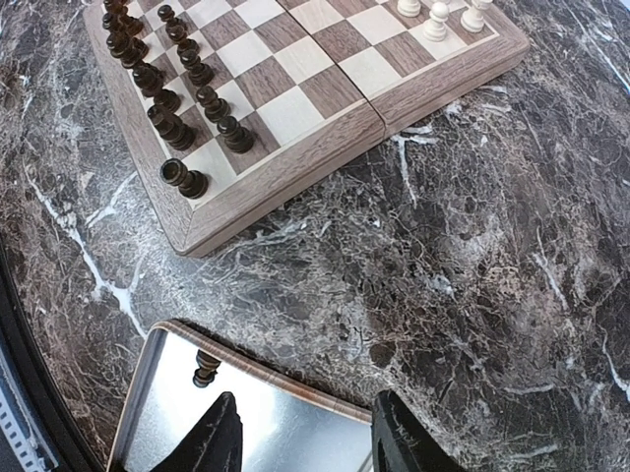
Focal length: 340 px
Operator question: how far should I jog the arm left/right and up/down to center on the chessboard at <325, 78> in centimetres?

right by 1.1 centimeters, up by 9.3 centimeters

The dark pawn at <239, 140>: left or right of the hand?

left

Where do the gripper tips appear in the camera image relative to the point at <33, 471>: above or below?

above

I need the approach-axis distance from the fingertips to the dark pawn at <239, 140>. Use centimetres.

about 12.3 centimeters

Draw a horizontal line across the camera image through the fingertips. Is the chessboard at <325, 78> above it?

yes

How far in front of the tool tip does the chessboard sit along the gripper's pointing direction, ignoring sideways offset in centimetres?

about 15.2 centimeters

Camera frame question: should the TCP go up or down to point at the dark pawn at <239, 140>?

up

